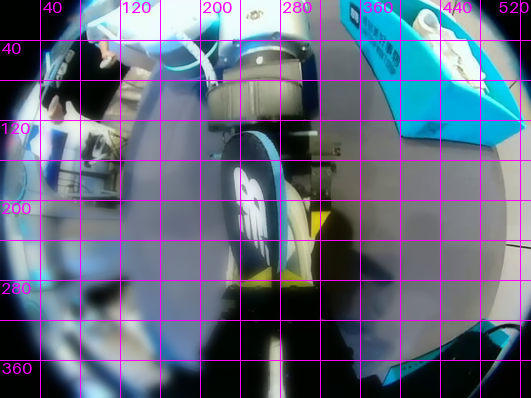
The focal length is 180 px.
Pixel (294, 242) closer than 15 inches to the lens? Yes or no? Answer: yes
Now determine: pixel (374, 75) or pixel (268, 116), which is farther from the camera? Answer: Probably pixel (374, 75).
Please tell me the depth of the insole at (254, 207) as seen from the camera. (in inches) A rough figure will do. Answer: I'd say 4 inches.
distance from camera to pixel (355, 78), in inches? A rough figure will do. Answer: That's 9 inches.
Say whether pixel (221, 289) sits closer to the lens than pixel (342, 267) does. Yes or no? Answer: no
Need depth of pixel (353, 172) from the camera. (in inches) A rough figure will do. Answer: 8 inches or so.
